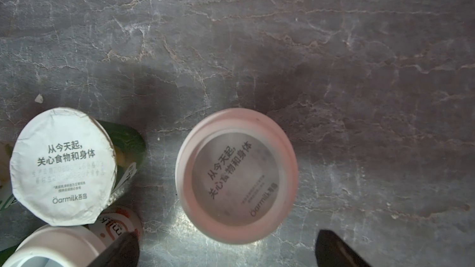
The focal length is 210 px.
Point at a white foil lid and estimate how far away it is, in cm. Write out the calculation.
Location: (63, 167)
Endpoints: (43, 219), (84, 113)
Apparent size = √((84 − 43)² + (219 − 113)²) = 114 px
True size ≈ 6.9 cm
Distance from the camera = focal length × true size / apparent size = 210 × 6.9 / 114 = 12.7 cm
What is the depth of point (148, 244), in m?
0.202
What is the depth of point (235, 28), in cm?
19.2
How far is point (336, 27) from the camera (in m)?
0.184
